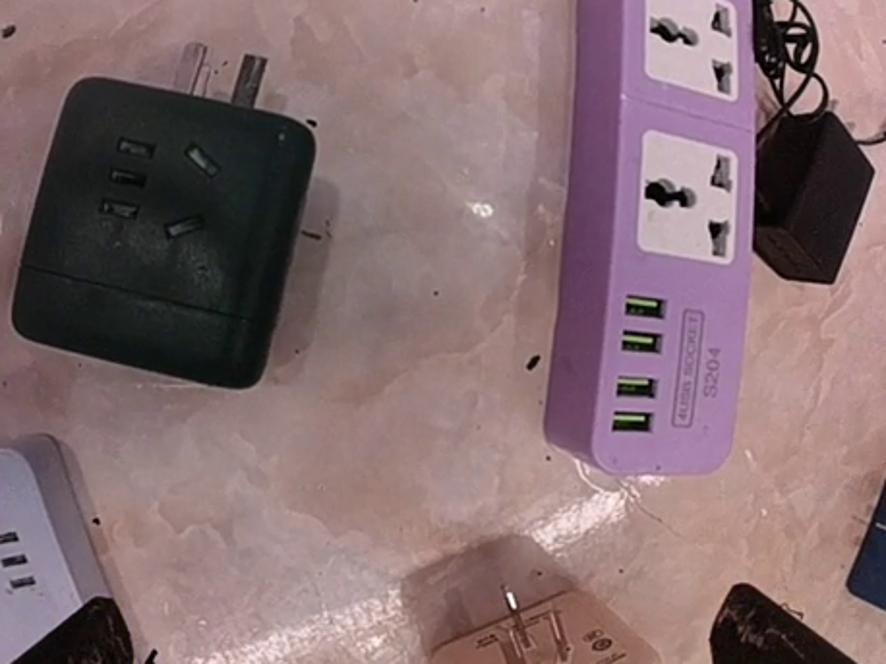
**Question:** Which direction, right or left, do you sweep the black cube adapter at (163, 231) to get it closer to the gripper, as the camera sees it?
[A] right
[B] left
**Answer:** A

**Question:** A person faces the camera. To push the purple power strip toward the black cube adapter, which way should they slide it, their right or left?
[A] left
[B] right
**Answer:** B

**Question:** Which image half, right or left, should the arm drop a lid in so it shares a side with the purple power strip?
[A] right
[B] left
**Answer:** A

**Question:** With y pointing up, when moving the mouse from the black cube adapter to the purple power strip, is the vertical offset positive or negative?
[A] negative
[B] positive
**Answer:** A

